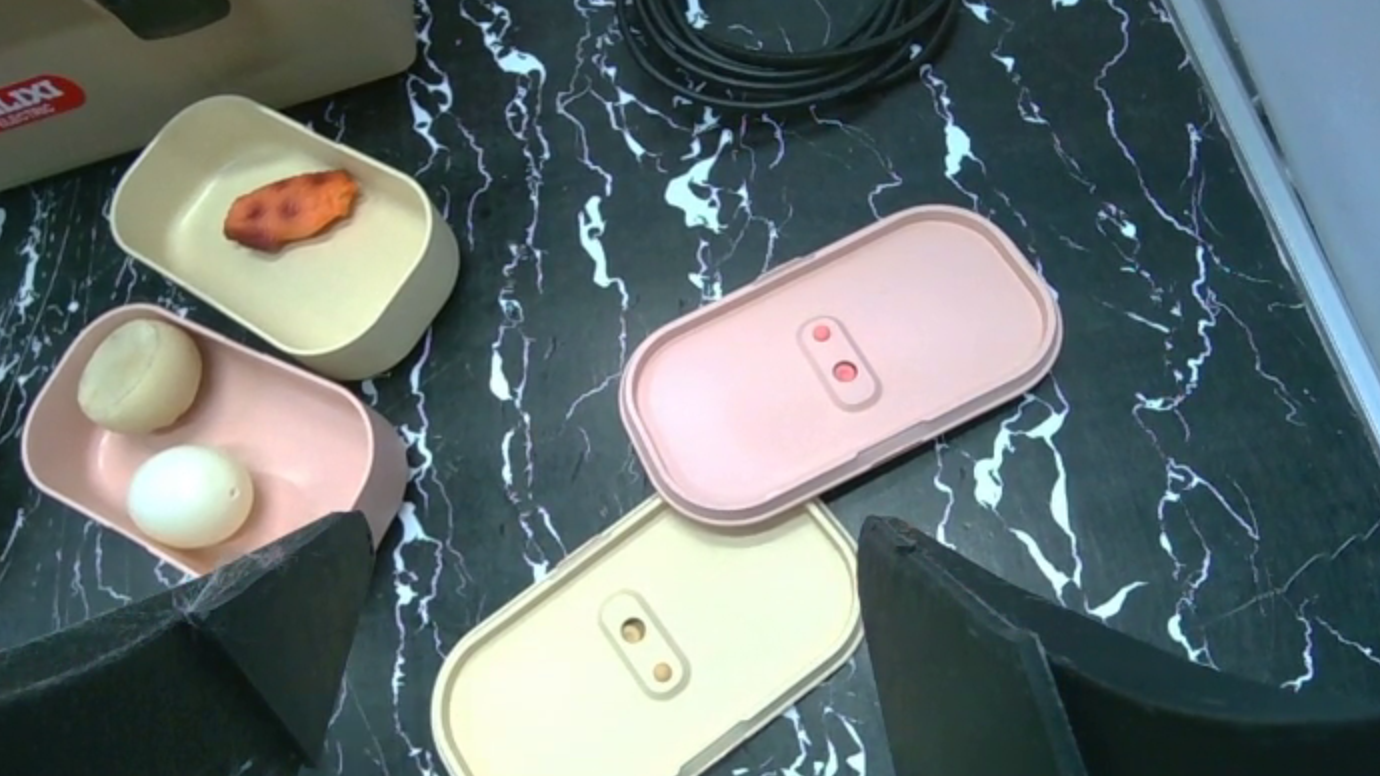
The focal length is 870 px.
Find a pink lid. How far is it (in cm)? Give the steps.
Pixel: (923, 323)
Edges: (642, 459), (1033, 266)
Span in pixels = sqrt((1033 - 642)^2 + (459 - 266)^2) = 436 px
Real span: about 18.6 cm
Distance = focal length * real span / span in pixels = 870 * 18.6 / 436 = 37.1 cm
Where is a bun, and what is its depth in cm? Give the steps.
Pixel: (137, 375)
Edges: (123, 433), (160, 321)
Span in pixels = sqrt((160 - 123)^2 + (433 - 321)^2) = 118 px
Real span: about 5.7 cm
Distance = focal length * real span / span in pixels = 870 * 5.7 / 118 = 42.0 cm
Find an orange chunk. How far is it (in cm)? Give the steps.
Pixel: (291, 209)
Edges: (224, 233), (359, 188)
Span in pixels = sqrt((359 - 224)^2 + (233 - 188)^2) = 142 px
Real span: about 7.6 cm
Distance = focal length * real span / span in pixels = 870 * 7.6 / 142 = 46.6 cm
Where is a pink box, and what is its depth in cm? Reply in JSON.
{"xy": [303, 443], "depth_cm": 42.3}
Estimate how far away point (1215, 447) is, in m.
0.341
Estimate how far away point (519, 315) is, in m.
0.428
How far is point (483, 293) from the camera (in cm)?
43.6
